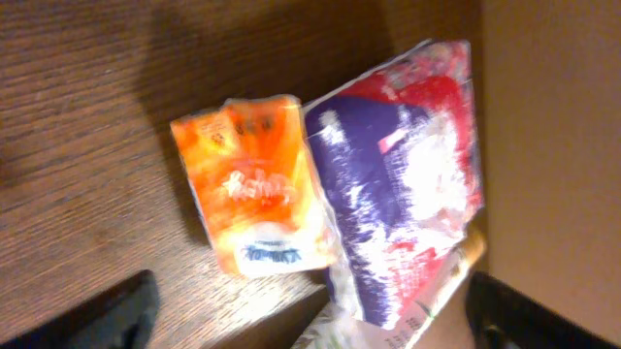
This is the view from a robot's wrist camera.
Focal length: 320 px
From the camera's spot, on which side of the purple-pink pack at [391, 130] should I tell someone to look for the orange packet at [246, 158], right or left? Answer: left
Dragging a cursor across the photo from the right edge to the left edge, which would it pass first, the orange packet at [246, 158] or the purple-pink pack at [391, 130]? Answer: the purple-pink pack
